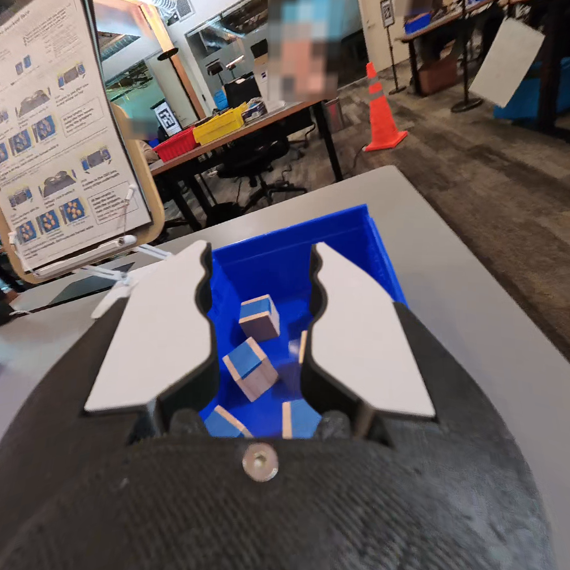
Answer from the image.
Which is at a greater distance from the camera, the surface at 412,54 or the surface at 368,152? The surface at 412,54.
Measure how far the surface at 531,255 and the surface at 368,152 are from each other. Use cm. Approx. 194 cm.
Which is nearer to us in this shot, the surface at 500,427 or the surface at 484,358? The surface at 500,427.
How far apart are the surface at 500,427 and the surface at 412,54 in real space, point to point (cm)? Approx. 473 cm.
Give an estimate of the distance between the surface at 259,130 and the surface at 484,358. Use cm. Approx. 180 cm.
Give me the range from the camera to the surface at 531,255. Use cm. Approx. 124 cm.
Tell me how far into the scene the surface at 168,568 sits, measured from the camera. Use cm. Approx. 4 cm.
